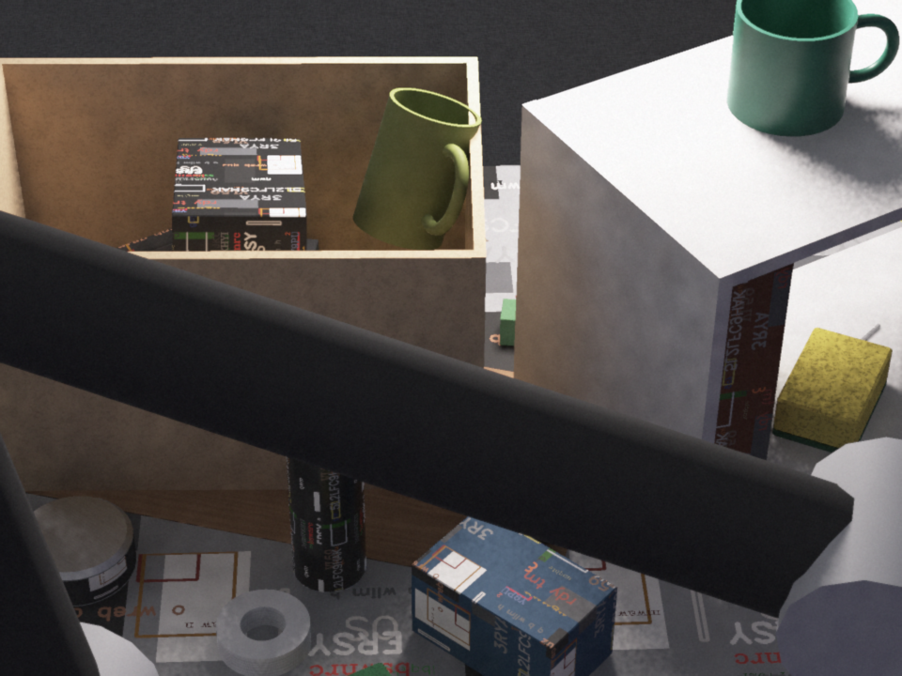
Which of pixel 860,269 and the can @ 88,545 is the camera farther from?
a: pixel 860,269 b: the can @ 88,545
a: pixel 860,269
How far do you reckon the can @ 88,545 is from the box @ 511,605? No need to be exact.
0.3 meters
What's the range from the camera to the box @ 511,605?
a: 0.7 meters b: 1.4 meters
b: 1.4 meters
Does the mug @ 416,170 sit beyond the 3 meters mark from the camera?
a: Yes b: No
b: No
Please report the distance between the lens and pixel 347,178.
a: 1.7 meters b: 3.1 meters
a: 1.7 meters
